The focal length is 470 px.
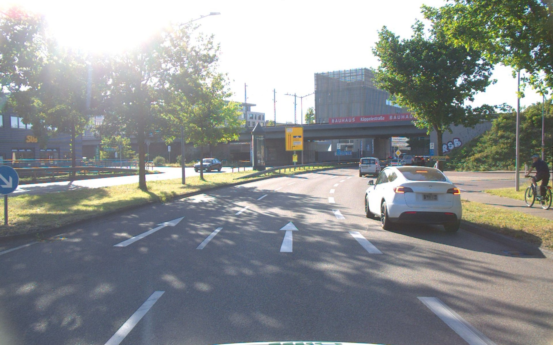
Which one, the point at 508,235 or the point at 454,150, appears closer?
the point at 508,235

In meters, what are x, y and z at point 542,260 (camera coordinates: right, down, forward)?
(4.67, 1.56, 8.32)

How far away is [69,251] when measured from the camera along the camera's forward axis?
8.29 meters

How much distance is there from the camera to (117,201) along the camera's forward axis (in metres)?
17.0

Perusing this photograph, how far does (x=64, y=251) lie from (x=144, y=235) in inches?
86.2

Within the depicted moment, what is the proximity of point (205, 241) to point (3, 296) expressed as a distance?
4.52m

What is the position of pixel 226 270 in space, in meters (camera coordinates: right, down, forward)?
(-0.83, 1.46, 7.02)

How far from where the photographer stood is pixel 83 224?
36.8ft

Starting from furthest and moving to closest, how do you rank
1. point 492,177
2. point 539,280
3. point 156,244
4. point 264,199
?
point 492,177, point 264,199, point 156,244, point 539,280

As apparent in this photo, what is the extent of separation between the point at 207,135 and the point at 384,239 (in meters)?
22.6

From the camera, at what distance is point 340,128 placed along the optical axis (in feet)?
255

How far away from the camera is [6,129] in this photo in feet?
142

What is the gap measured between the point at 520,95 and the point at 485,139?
52594 millimetres

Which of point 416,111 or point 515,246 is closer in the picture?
point 515,246

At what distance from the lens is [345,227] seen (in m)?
12.5

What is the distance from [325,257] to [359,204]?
11752mm

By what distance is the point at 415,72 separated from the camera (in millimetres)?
19127

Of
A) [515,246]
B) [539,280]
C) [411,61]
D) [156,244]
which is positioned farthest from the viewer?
[411,61]

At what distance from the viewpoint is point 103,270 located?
6931mm

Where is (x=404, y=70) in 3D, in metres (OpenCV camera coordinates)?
(5.26, -4.05, 19.84)

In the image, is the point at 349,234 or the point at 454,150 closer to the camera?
the point at 349,234

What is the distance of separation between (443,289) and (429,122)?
596 inches

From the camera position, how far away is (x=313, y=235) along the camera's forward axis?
35.4ft
